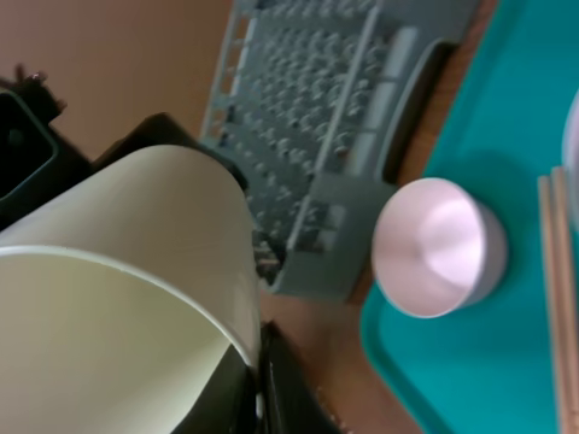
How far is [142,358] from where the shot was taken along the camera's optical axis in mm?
122

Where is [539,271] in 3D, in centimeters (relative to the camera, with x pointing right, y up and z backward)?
(18.8, -4.1, -30.9)

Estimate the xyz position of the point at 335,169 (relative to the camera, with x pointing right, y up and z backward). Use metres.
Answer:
(0.048, 0.050, -0.420)

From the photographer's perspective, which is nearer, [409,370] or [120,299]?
[120,299]

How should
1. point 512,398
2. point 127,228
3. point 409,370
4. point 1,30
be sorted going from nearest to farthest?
point 127,228 < point 512,398 < point 409,370 < point 1,30

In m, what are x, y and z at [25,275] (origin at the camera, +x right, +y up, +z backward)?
(-0.074, -0.017, -0.104)

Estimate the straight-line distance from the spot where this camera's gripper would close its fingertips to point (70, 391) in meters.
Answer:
0.060

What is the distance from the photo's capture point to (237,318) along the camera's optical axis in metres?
0.080

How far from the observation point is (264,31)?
70.0cm

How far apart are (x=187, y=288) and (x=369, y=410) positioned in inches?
16.90

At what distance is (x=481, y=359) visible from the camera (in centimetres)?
33.9

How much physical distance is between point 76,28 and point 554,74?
0.891 meters

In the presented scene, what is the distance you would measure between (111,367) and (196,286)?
0.065 meters

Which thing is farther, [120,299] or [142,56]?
[142,56]

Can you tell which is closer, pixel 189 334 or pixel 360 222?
pixel 189 334

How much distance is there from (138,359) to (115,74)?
0.927 metres

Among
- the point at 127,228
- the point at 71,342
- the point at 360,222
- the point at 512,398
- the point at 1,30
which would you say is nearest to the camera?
the point at 127,228

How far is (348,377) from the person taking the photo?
47.6 centimetres

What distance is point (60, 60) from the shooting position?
833 millimetres

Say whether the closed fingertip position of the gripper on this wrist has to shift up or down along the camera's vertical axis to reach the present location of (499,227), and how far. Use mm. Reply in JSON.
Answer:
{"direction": "up", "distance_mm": 26}

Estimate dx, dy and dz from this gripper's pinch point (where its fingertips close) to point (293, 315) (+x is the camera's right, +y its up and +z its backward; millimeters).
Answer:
(13, -115, -505)

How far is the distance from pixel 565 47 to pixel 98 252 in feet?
1.228

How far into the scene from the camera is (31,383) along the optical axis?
10.4 centimetres

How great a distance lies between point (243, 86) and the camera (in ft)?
2.490

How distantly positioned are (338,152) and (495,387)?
250mm

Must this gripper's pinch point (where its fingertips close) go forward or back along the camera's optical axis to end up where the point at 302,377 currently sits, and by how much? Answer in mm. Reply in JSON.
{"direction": "back", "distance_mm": 22}

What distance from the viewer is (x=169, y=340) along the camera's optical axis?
0.418 ft
